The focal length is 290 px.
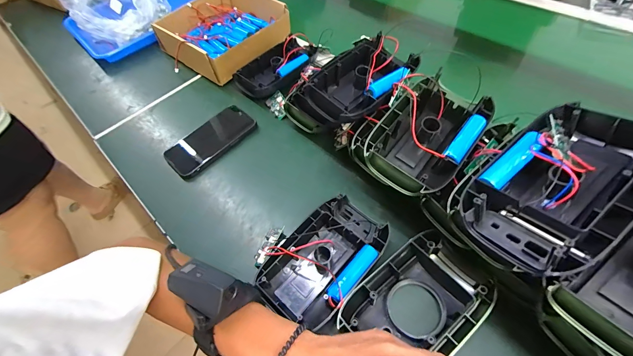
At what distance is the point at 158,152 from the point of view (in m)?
0.48

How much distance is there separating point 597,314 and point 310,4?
2.12 metres

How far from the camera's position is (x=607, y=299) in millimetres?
227

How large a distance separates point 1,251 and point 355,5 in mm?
1360

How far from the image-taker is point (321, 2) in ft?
6.24

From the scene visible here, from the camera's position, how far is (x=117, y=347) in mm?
265

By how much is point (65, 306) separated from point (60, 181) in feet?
3.74

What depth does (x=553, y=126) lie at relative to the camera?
264mm

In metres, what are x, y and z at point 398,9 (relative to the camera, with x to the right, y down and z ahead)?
(0.283, -0.583, 1.017)

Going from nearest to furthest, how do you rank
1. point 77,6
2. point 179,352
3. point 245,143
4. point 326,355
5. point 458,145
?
point 326,355 < point 458,145 < point 245,143 < point 77,6 < point 179,352

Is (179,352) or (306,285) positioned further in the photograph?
(179,352)

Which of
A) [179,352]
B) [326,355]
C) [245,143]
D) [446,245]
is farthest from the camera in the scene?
[179,352]

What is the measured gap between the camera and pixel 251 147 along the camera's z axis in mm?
479

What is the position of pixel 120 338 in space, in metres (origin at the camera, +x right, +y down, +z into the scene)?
(-0.177, 0.145, 0.263)

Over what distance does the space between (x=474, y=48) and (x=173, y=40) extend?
83.2 centimetres

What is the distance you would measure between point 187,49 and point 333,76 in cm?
38.4

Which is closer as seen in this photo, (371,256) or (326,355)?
(326,355)

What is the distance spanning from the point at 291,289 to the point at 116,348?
171mm

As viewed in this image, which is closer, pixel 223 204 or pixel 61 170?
pixel 223 204

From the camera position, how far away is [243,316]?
0.27 m

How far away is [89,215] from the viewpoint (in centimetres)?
126.1

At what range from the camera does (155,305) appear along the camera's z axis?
29.1 centimetres

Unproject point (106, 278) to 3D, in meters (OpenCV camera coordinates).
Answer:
(-0.203, 0.097, 0.281)
